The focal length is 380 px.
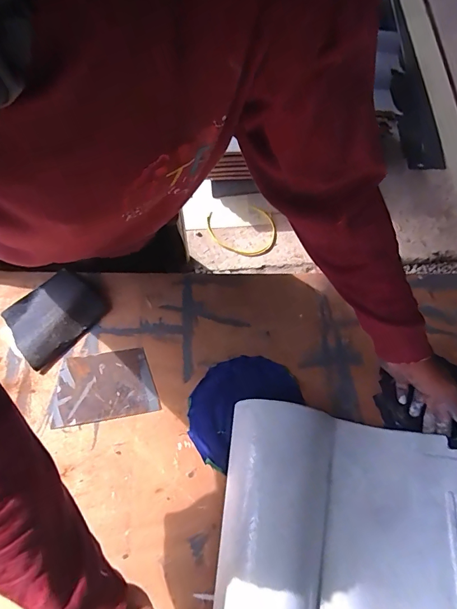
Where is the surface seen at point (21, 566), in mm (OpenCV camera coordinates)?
(-152, 192, 279)

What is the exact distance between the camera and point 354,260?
433 millimetres

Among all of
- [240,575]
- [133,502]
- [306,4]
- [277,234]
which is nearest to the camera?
[306,4]

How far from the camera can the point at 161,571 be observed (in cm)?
46.7

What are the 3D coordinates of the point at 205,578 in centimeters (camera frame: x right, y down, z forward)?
(-2.8, 33.7, 46.8)

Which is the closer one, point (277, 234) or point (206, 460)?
point (206, 460)

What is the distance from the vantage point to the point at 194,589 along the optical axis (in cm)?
46.1

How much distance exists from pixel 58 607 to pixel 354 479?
382 millimetres

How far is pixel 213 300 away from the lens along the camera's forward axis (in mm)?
638

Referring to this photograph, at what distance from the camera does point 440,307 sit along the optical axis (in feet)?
2.154

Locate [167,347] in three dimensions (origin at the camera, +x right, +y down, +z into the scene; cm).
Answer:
(-9.5, 6.7, 59.1)

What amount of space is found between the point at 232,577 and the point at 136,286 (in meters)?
0.425

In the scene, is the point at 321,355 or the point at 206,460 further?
the point at 321,355

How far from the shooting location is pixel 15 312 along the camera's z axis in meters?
0.584

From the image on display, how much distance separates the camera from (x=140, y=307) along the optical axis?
616 millimetres

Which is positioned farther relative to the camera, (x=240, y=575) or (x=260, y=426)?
(x=260, y=426)

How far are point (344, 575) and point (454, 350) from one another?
379 millimetres

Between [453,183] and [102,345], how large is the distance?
1.727m

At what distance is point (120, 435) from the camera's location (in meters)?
0.531

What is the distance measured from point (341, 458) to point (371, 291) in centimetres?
24.7

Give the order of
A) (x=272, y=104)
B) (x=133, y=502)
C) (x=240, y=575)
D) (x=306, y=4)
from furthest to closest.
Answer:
(x=133, y=502) > (x=240, y=575) > (x=272, y=104) > (x=306, y=4)

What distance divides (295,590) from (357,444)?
7.92 inches

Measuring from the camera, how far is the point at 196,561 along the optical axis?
47.5 centimetres
